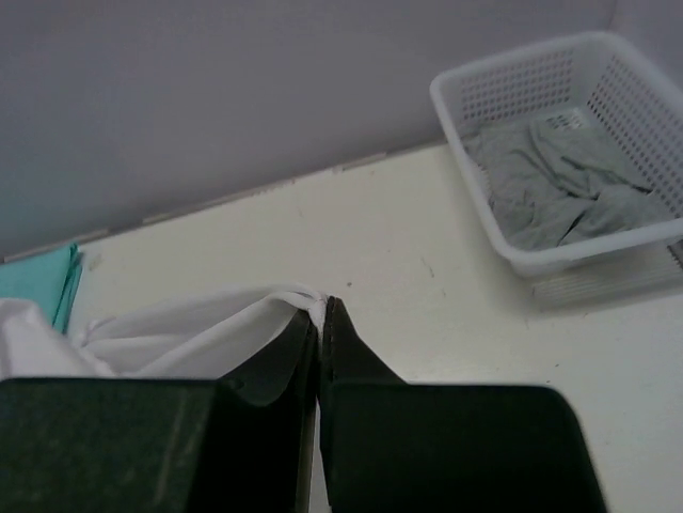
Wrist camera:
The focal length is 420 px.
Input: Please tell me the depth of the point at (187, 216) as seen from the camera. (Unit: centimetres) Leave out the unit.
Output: 73.0
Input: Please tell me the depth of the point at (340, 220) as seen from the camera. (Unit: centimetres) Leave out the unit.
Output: 64.1
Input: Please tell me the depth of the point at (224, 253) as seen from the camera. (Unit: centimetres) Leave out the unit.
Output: 66.3
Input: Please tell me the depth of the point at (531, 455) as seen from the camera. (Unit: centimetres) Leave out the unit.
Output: 3.1
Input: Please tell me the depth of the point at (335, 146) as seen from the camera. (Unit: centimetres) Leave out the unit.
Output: 70.1
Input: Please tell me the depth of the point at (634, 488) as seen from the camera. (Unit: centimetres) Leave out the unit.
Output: 38.1
